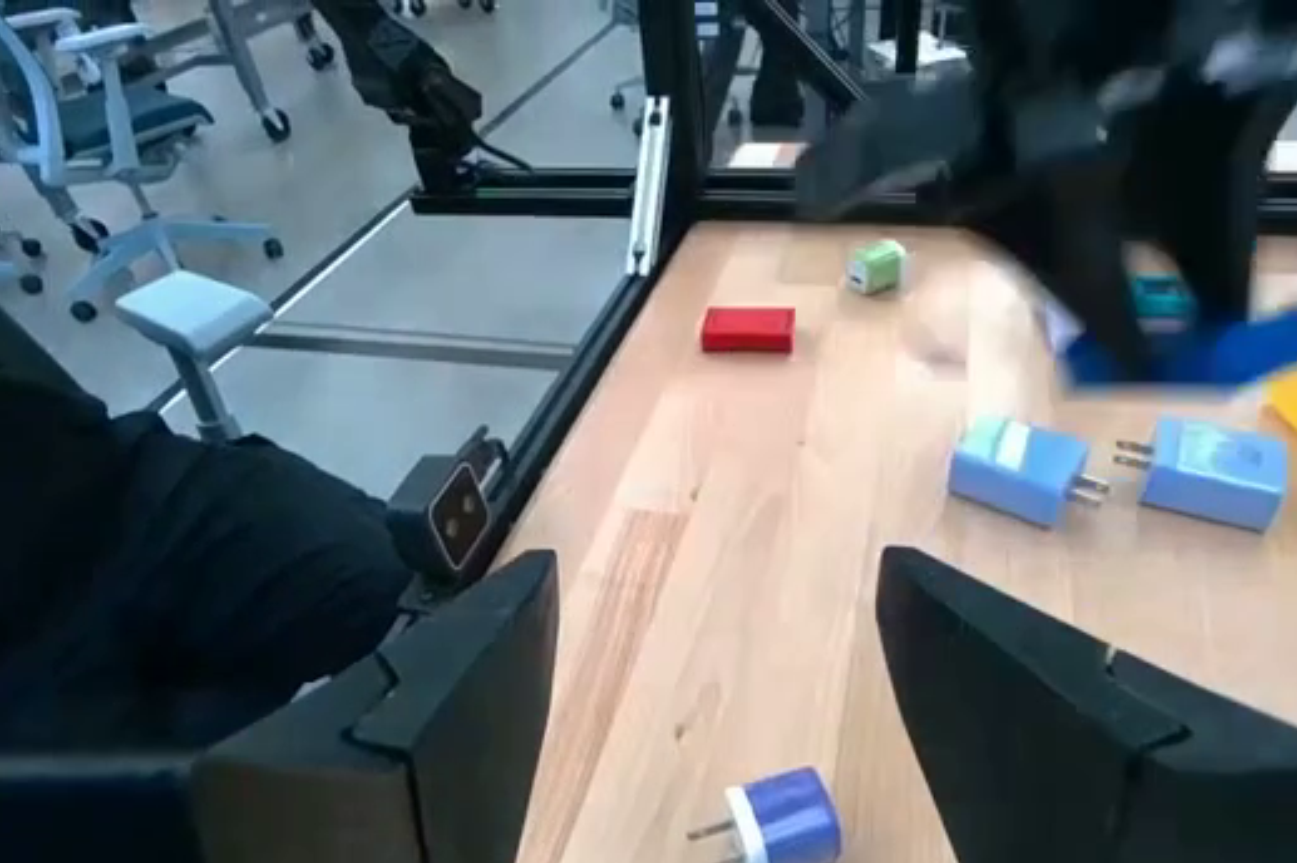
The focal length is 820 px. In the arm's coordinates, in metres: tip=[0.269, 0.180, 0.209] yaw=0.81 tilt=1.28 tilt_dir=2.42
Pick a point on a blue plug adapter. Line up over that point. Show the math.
Blue plug adapter: at (1215, 467)
Going straight down, the gripper lands: below the picture
Error right in the picture ≈ 0.233 m
Error up in the picture ≈ 0.225 m
Picture right, in the arm's axes = (cos(yaw), sin(yaw)) = (cos(0.81), sin(0.81)) = (0.689, 0.724)
Picture up, in the arm's axes = (-sin(yaw), cos(yaw)) = (-0.724, 0.689)
Move = error right × picture right + error up × picture up = 0.233 × (0.689, 0.724) + 0.225 × (-0.724, 0.689) = (-0.002, 0.324) m
New position = tip + move = (0.269, 0.180) + (-0.002, 0.324) = (0.267, 0.504) m
Length of the move = √((-0.002)² + 0.324²) = 0.324 m
Lined up before the move (within 0.02 m)? 0.324 ≥ 0.02, so no
